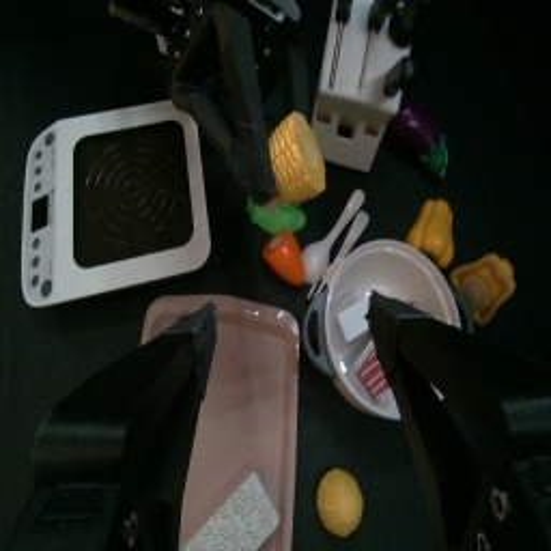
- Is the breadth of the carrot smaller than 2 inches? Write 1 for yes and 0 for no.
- 1
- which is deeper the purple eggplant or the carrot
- The purple eggplant
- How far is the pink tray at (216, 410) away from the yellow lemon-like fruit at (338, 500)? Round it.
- ~5 inches
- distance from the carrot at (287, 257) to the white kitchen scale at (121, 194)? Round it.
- ~7 inches
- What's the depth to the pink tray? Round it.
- ~12 inches
